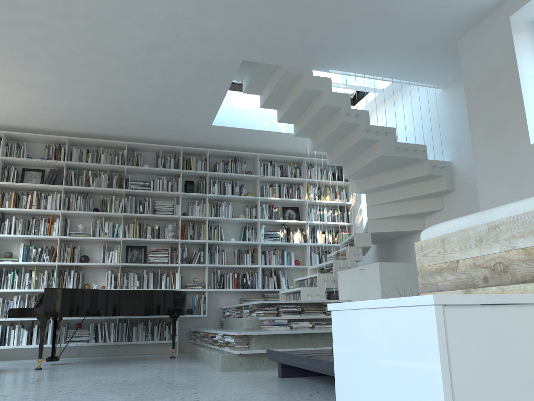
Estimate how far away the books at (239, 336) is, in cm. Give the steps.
Endpoints: (223, 335), (248, 336)
Physical size: about 24.3 cm
Size in the image = sqrt((248 - 223)^2 + (336 - 335)^2) = 25 px
Focal length: about 460 px
Depth = focal length * physical size / size in the image = 460 * 24.3 / 25 = 447.1 cm
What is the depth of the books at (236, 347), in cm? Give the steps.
Endpoints: (225, 347), (248, 347)
Physical size: about 22.4 cm
Size in the image = 248 - 225 = 23 px
Depth = focal length * physical size / size in the image = 460 * 22.4 / 23 = 448.0 cm
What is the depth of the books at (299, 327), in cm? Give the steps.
Endpoints: (290, 327), (312, 327)
Physical size: about 24.8 cm
Size in the image = 312 - 290 = 22 px
Depth = focal length * physical size / size in the image = 460 * 24.8 / 22 = 518.5 cm
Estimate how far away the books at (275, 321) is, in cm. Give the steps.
Endpoints: (262, 321), (287, 321)
Physical size: about 28.0 cm
Size in the image = 287 - 262 = 25 px
Depth = focal length * physical size / size in the image = 460 * 28.0 / 25 = 515.2 cm
